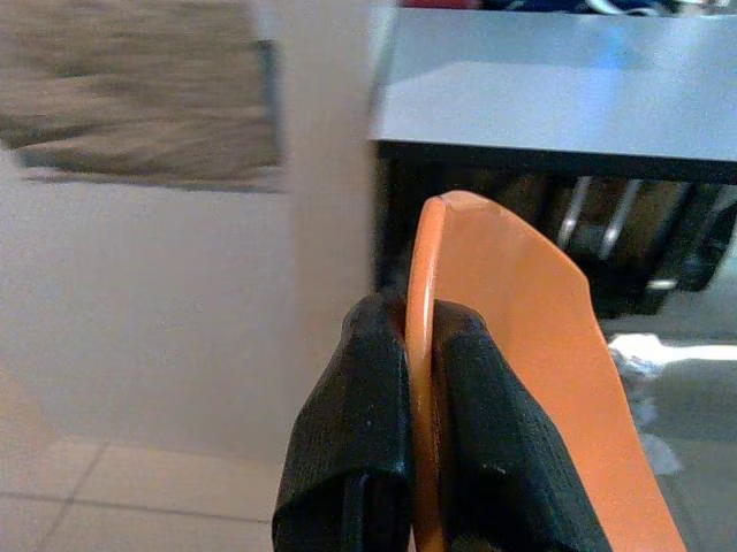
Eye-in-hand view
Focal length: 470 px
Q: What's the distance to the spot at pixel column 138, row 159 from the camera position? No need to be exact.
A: 21 in
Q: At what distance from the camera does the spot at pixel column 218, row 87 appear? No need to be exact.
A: 19 in
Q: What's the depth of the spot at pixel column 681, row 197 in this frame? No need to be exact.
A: 42 in
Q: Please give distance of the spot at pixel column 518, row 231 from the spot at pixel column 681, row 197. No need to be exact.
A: 45 in
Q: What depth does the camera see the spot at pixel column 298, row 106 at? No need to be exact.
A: 19 in
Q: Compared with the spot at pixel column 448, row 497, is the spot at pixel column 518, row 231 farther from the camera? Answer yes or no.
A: Yes
